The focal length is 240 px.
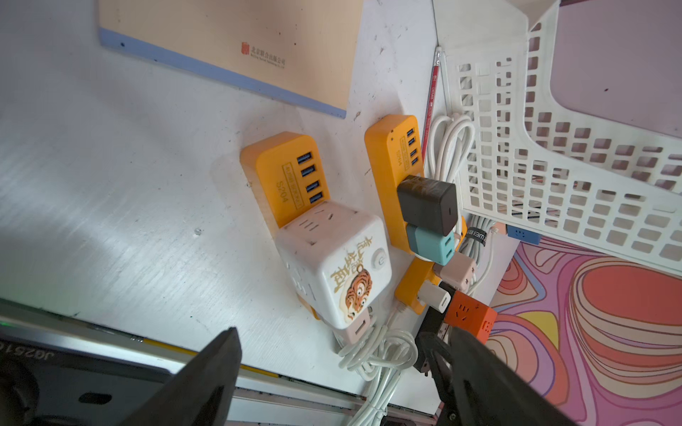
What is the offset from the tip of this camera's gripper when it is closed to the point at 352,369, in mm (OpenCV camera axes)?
(13, 132, 195)

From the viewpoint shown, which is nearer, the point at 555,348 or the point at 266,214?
the point at 266,214

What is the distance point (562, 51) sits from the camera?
0.280m

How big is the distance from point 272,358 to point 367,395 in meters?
0.233

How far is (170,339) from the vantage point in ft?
0.575

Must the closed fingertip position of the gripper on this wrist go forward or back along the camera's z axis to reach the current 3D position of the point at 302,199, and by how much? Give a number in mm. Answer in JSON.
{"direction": "forward", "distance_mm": 88}

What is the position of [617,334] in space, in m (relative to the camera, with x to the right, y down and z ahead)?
(0.721, 0.307, 0.620)

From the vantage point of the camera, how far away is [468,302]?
424 mm

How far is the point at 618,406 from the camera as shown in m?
0.558

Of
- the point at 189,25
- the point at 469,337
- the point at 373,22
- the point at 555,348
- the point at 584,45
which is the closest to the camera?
the point at 469,337

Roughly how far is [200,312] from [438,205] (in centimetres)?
22.0

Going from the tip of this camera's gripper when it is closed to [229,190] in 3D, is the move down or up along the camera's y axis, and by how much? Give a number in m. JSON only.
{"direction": "up", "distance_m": 0.064}

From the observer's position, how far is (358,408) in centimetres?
37.5

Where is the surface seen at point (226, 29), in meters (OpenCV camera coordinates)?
(-0.073, -0.106, 0.149)

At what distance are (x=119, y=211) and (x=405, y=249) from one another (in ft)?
0.904

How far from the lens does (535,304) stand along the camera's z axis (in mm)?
742

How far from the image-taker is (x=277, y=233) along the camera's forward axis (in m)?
0.172

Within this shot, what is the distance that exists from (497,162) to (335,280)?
0.310 m

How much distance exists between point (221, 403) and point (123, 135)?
0.454 ft

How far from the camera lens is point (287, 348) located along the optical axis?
25.1 centimetres

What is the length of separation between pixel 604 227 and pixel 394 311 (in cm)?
28.5

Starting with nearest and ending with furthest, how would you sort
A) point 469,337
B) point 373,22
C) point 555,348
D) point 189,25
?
1. point 469,337
2. point 189,25
3. point 373,22
4. point 555,348

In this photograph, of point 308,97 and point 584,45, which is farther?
point 584,45

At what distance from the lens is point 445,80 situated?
0.305 metres

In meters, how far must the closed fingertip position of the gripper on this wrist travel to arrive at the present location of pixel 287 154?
0.120

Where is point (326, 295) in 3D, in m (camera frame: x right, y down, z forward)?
(-0.010, 0.049, 0.145)

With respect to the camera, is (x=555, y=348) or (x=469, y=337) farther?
(x=555, y=348)
